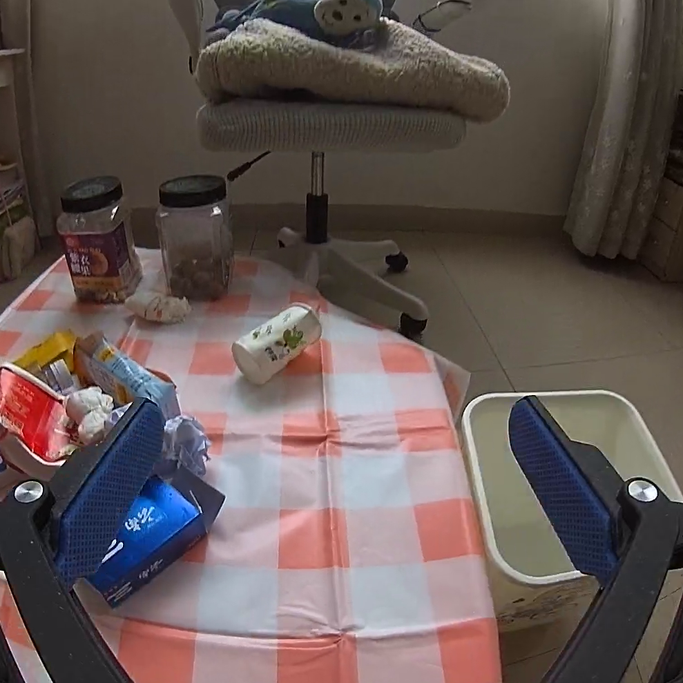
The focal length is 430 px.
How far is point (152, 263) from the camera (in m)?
0.662
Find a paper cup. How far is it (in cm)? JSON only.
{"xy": [277, 342], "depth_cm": 42.4}
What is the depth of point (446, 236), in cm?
149.1
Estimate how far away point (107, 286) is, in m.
0.549
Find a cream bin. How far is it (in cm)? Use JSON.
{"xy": [514, 512], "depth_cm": 48.5}
